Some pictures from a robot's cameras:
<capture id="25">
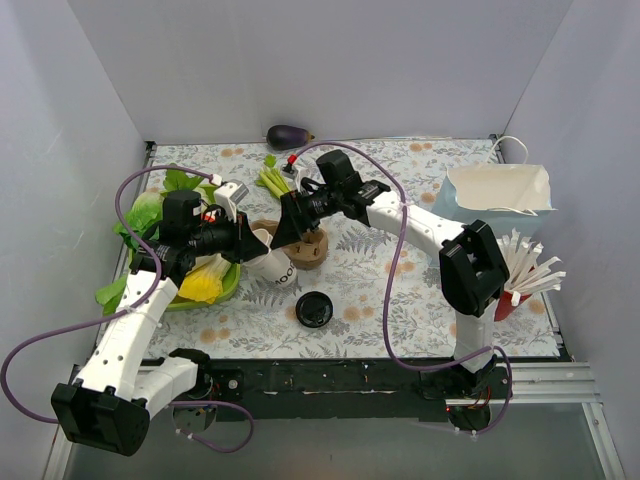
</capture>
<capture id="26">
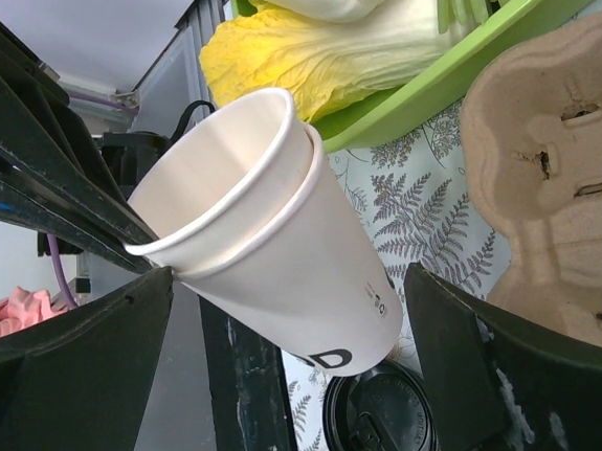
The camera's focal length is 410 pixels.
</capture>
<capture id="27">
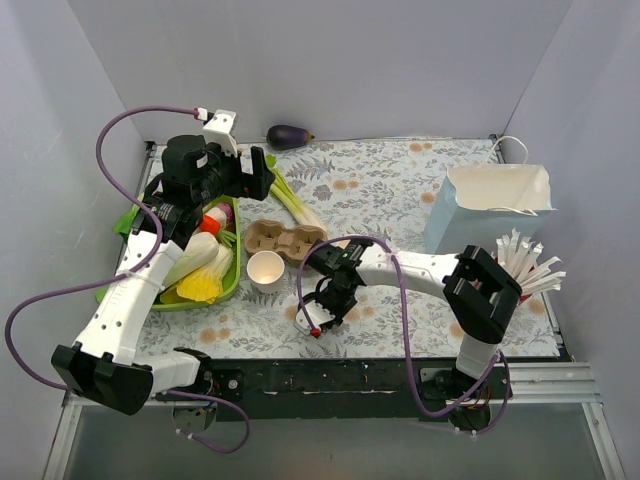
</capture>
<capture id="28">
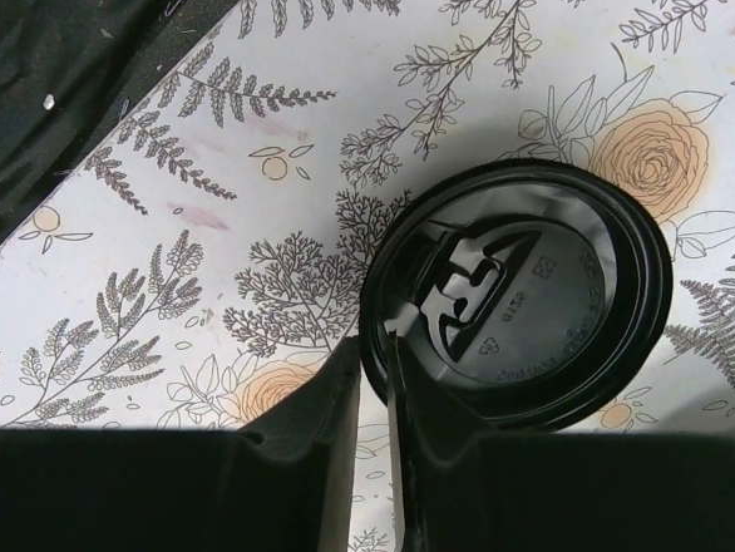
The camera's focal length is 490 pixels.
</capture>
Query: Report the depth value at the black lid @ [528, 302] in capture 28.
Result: About 6.1 inches.
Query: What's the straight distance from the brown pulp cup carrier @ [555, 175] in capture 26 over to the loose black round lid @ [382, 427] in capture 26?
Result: About 8.2 inches.
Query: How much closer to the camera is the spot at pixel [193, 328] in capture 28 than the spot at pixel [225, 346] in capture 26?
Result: 11.8 inches.
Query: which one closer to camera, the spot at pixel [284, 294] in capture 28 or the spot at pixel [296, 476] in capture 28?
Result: The spot at pixel [296, 476] in capture 28.
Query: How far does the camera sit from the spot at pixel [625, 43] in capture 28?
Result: About 5.4 inches.
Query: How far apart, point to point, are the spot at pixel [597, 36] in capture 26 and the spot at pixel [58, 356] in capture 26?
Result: About 9.6 inches.
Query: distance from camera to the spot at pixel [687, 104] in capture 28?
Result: About 5.7 inches.
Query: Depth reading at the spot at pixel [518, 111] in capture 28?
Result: About 5.7 inches.
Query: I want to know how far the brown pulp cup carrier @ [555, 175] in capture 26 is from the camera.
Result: About 9.0 inches.
